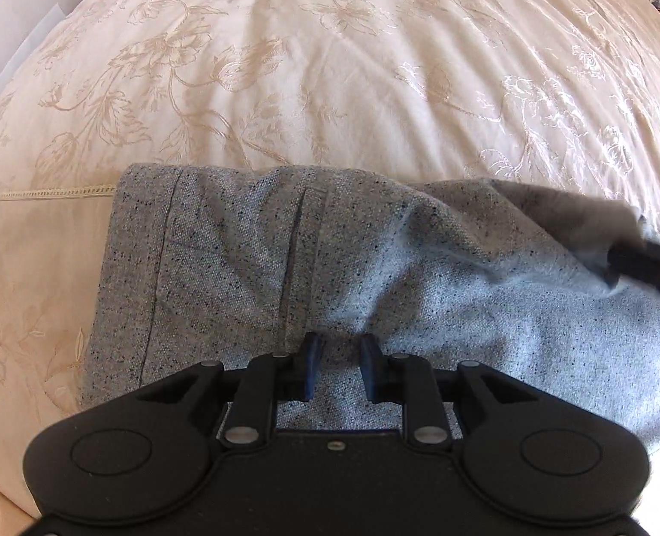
Given point (518, 368) and point (258, 123), the farther one from the lens is point (258, 123).
From the lens, the cream bedspread at (291, 81) is about 19.3 cm away.
The estimated distance from the cream bedspread at (291, 81) to point (518, 368) is 23.8 cm.
The distance between the lens and point (538, 303) is 16.6 cm.
The direct distance between point (382, 259) and point (258, 123) works out to 12.2 cm.
In this image, point (469, 306) is behind point (163, 320) by roughly 2.0 cm.
